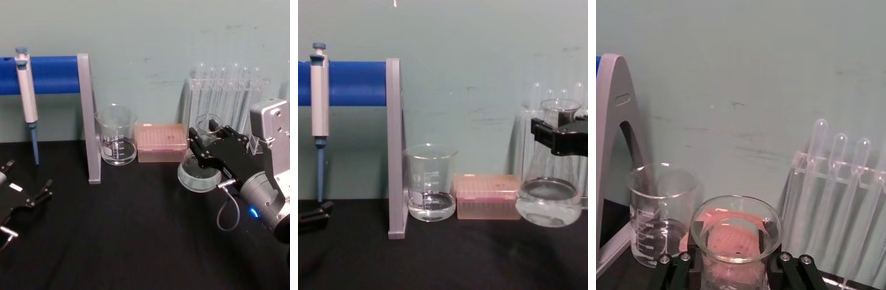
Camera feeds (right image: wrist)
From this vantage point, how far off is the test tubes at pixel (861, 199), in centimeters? Around 38.6 centimeters
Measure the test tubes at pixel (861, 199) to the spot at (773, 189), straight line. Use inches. Around 4.4 inches
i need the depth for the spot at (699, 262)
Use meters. Around 0.139 meters
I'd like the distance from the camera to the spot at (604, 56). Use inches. Around 13.0 inches
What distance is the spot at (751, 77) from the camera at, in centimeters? Around 38.1 centimeters
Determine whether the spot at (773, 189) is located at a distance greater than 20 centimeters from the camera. Yep
